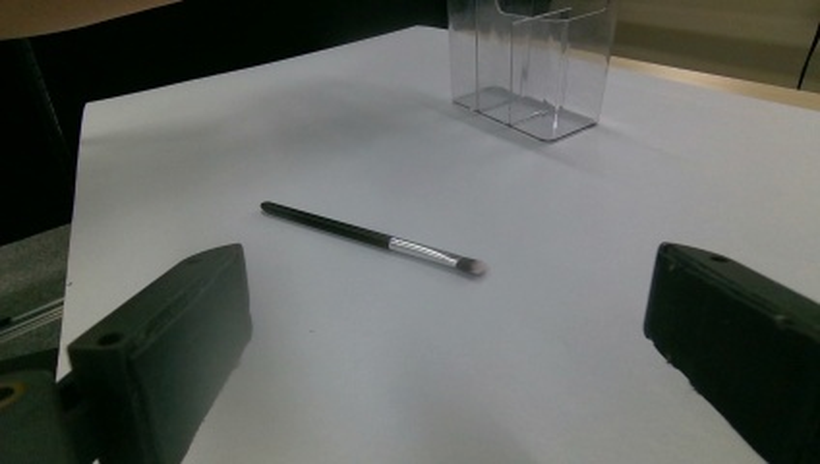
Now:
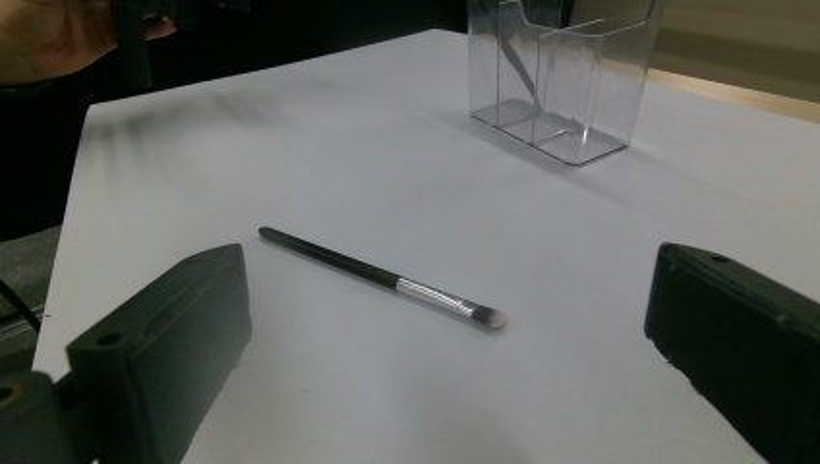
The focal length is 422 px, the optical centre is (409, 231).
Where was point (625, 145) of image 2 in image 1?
[595, 123]
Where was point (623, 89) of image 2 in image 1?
[589, 72]
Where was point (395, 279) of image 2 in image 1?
[387, 239]
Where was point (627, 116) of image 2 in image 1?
[595, 97]
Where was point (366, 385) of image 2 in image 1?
[364, 324]
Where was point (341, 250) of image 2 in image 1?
[338, 219]
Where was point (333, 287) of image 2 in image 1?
[332, 249]
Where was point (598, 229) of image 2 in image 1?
[568, 194]
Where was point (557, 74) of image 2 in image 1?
[530, 59]
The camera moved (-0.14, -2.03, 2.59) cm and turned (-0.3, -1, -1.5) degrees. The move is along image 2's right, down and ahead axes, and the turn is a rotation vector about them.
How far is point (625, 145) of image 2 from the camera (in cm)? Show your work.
Same point in image 1: (595, 123)
Lens distortion: small
Corrected for the turn = (595, 123) rotated by (0.3, 1, 1.5) degrees = (607, 125)
Parallax in y = 125 - 145 = -20 px
Pixels from centre = 125 - 231 = -106 px
Depth = (focal length * move down - pixels from centre * move ahead) / parallax = (422 * (-2.03) - (-106) * 2.59) / (-20) = (-856.66 - (-274.54)) / (-20) = -582.12 / (-20) = 29.1 cm
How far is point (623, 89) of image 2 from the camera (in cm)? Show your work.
Same point in image 1: (589, 72)
Lens distortion: small
Corrected for the turn = (589, 72) rotated by (0.3, 1, 1.5) degrees = (602, 73)
Parallax in x = 602 - 623 = -21 px
Pixels from centre = 602 - 409 = 193 px
Depth = (focal length * move right - pixels from centre * move ahead) / parallax = (422 * (-0.14) - 193 * 2.59) / (-21) = (-59.08 - 499.87) / (-21) = -558.95 / (-21) = 26.6 cm
